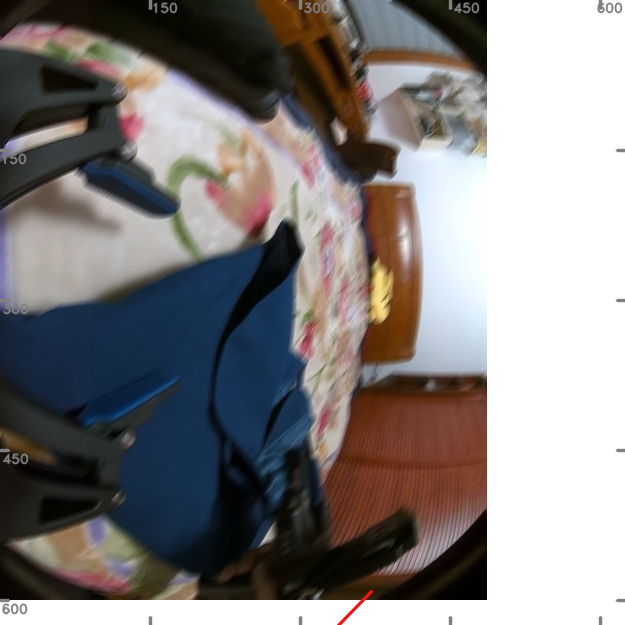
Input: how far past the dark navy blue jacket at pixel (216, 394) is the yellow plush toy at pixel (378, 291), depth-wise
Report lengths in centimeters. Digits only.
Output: 118.1
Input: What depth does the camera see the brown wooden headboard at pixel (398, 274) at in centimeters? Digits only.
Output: 144.0
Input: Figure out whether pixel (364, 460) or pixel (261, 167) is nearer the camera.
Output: pixel (261, 167)
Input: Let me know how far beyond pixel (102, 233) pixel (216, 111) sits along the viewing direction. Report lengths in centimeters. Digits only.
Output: 8.5
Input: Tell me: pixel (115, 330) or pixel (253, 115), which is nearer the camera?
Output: pixel (115, 330)
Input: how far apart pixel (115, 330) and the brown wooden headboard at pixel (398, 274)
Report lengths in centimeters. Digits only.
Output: 186.6
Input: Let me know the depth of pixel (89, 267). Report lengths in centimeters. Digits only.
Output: 11.3
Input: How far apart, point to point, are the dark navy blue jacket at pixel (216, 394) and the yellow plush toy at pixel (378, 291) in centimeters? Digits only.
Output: 155.1
